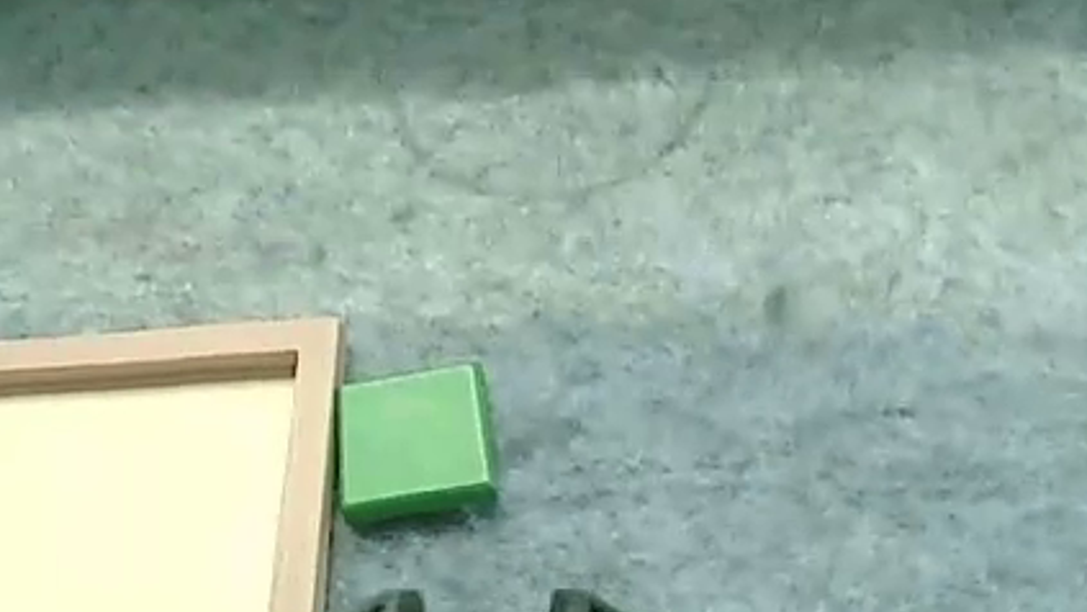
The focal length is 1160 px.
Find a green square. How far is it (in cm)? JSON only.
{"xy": [412, 430], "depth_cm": 26.6}
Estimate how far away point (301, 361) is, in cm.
28.2
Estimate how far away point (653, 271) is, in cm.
29.4
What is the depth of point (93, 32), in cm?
37.7
